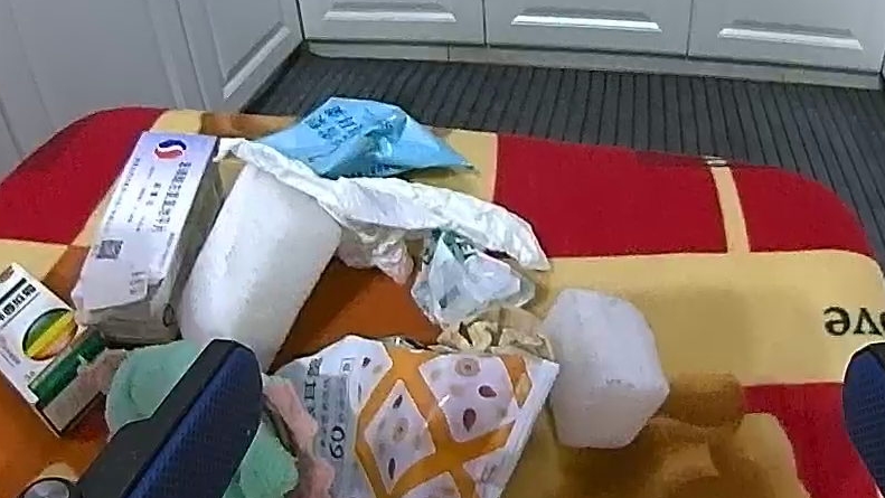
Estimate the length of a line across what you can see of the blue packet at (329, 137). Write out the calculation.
Actual size ≈ 9.6 cm
Edge pixels: (263, 137), (438, 137)
Size in the image = 438 - 263 = 175 px
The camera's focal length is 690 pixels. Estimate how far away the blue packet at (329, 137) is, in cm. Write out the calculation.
Distance from the camera = focal length * actual size / size in the image = 690 * 9.6 / 175 = 37.9 cm
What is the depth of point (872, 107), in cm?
143.0
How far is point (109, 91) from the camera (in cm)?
91.4
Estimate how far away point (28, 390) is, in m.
0.230
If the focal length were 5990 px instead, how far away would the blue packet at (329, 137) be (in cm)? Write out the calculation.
Distance from the camera = focal length * actual size / size in the image = 5990 * 9.6 / 175 = 328.6 cm
